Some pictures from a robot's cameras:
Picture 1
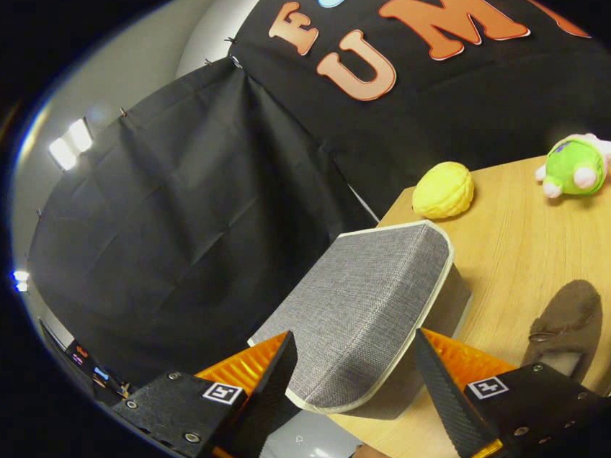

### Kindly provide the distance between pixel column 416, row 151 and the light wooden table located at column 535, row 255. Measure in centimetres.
67.5 centimetres

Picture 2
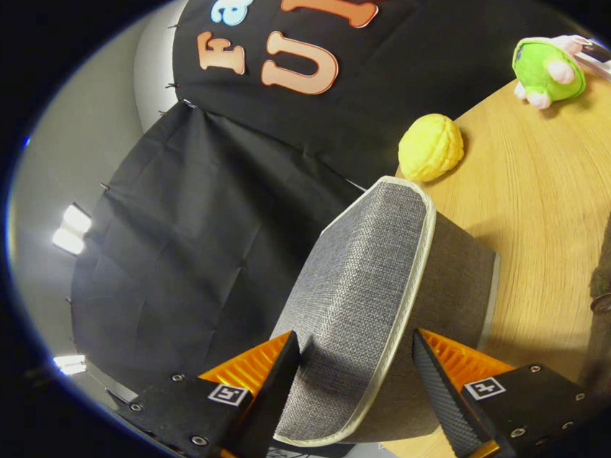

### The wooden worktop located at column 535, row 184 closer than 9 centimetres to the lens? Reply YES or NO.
NO

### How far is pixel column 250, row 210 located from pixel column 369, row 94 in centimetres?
68.1 centimetres

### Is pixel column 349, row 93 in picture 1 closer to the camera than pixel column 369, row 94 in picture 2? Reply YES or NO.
NO

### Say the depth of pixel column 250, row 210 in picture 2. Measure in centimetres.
97.1 centimetres

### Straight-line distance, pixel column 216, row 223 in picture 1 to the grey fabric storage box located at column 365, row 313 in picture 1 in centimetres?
84.4 centimetres

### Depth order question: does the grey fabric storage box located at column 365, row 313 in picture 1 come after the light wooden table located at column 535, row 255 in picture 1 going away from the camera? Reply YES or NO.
NO

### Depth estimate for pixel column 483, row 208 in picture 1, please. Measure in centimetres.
42.1 centimetres

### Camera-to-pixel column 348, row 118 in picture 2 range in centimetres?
80.7 centimetres

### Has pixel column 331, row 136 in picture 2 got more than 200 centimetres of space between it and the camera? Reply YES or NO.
NO

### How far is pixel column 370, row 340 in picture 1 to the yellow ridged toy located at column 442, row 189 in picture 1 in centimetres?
42.5 centimetres

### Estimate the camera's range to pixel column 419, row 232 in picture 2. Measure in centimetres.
15.7 centimetres

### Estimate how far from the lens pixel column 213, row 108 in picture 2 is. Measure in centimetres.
109.3 centimetres

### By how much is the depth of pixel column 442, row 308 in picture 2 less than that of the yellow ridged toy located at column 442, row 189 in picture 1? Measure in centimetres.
29.9 centimetres

